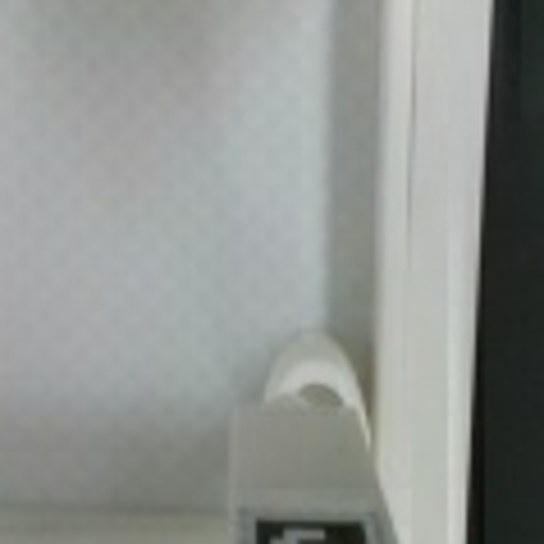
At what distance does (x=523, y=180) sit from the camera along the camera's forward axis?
0.767 feet

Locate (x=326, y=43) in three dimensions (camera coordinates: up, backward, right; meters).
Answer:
(0.041, -0.230, 0.017)

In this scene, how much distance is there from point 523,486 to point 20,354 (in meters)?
0.17

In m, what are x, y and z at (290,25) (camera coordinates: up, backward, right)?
(0.044, -0.230, 0.006)

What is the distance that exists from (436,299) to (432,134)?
2.7 cm

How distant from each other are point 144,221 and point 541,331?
0.436 feet

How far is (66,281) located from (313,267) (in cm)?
8.0

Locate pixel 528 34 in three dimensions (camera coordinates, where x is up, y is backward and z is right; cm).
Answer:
(4.3, -23.0, 8.2)

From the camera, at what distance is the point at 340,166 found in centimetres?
23.2

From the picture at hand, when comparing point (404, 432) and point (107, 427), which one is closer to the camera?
point (404, 432)

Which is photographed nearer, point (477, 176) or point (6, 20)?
point (477, 176)

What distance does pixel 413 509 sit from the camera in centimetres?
21.5

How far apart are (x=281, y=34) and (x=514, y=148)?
3.09 inches

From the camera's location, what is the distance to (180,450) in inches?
9.46

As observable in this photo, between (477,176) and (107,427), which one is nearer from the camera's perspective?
(477,176)

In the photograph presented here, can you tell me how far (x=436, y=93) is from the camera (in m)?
0.20

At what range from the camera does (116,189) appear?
0.23 meters

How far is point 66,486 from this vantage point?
242 millimetres

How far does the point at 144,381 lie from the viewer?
0.24 meters

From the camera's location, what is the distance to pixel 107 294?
0.24 m

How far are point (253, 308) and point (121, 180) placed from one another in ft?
0.16
